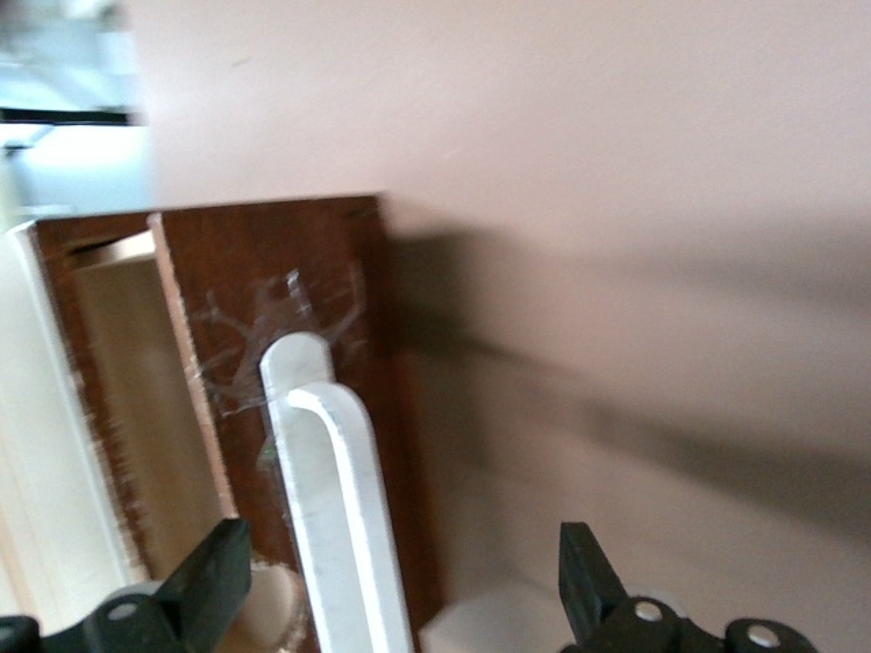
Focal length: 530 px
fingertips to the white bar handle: left: 4.5 centimetres / down: 6.9 centimetres / forward: 11.6 centimetres
